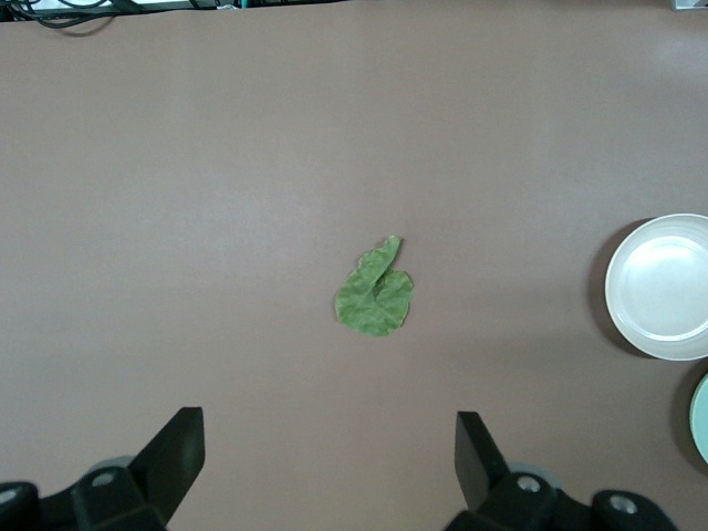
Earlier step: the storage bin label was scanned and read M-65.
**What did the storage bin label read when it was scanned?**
M-65

**distance from camera to the surface at (121, 488) in inches? Roughly is fine.**
4

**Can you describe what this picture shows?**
A green leaf lies on a plain greyish-beige surface, with a white dish and part of a pale-green round item at the right, black gripper parts at the bottom and cables at the top left.

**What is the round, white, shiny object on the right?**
It looks like a white dish, such as a plate or shallow bowl.

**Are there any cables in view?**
Yes, some dark cables are visible along the top left edge.

**How far would I have to move to get from the surface at (257, 437) to the spot @ (664, 285) in a straight line in inches? Roughly is fine.**
24

